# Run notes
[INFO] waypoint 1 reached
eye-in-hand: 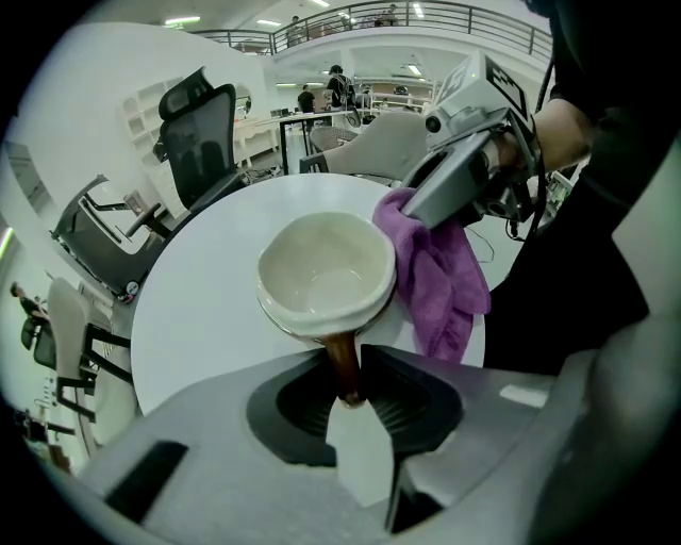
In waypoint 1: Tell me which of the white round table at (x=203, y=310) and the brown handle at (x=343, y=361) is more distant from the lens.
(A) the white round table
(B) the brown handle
A
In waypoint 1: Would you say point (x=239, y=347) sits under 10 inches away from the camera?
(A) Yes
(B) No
A
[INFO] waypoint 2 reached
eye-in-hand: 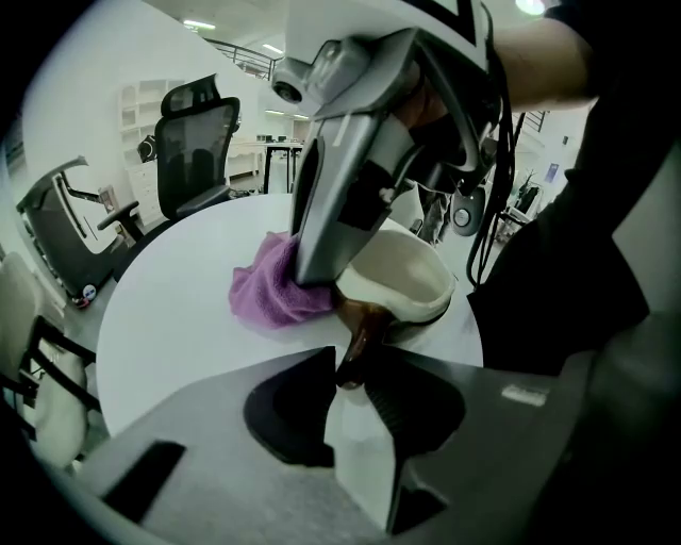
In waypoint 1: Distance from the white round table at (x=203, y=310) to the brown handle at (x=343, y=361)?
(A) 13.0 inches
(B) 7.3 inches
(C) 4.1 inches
B
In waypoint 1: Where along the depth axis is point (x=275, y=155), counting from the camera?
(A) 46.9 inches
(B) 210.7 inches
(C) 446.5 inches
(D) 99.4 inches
D
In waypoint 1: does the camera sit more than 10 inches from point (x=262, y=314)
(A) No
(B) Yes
A
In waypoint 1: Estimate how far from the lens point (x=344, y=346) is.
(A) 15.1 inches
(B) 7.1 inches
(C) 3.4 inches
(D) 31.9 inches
C
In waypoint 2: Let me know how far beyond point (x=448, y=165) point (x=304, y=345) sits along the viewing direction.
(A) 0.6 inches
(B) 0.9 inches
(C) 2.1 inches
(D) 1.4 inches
C
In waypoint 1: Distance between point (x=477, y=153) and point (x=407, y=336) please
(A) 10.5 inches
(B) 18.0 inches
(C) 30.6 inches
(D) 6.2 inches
D
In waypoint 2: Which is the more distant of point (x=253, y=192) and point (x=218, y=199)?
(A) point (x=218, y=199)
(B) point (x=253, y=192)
B
